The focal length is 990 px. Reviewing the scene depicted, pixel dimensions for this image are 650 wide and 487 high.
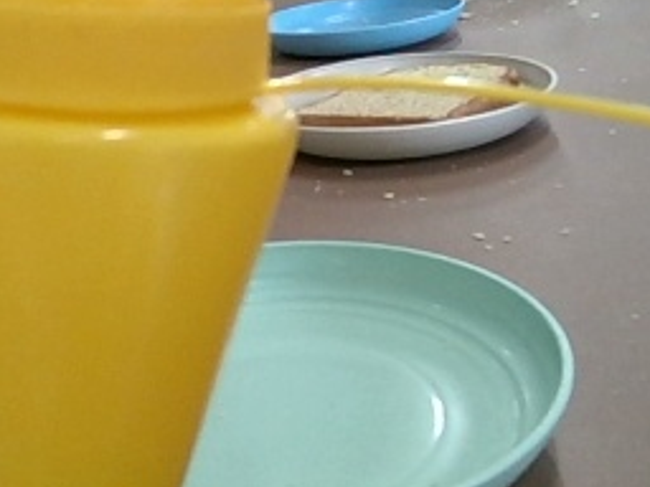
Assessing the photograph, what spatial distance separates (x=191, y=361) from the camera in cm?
9.8

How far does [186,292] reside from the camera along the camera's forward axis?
0.307ft

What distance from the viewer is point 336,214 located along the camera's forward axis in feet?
1.74

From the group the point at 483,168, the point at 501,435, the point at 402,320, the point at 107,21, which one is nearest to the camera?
the point at 107,21

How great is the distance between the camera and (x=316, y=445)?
325 millimetres

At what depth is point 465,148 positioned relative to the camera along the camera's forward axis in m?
0.60

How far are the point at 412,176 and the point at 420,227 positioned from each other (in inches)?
3.07

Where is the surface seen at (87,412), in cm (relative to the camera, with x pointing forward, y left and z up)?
(9.4, 2.3, -1.6)

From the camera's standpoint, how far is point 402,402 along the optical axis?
1.129 feet

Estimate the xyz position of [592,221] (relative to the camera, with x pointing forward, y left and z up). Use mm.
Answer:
(496, -125, 11)

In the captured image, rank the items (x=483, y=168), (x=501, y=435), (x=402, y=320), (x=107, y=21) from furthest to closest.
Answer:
1. (x=483, y=168)
2. (x=402, y=320)
3. (x=501, y=435)
4. (x=107, y=21)

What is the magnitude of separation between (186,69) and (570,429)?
27.3 centimetres

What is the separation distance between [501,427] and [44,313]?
0.25 metres

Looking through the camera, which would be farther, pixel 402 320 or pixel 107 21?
pixel 402 320

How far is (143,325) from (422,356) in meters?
0.28

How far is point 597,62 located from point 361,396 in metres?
0.51

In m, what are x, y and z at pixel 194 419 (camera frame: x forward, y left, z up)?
(0.103, 0.014, -0.019)

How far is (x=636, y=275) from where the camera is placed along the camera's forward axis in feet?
1.43

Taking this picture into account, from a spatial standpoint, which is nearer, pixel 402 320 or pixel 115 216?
pixel 115 216

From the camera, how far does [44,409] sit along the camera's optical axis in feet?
0.30

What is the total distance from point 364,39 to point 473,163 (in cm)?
31.7

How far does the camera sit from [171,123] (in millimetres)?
88
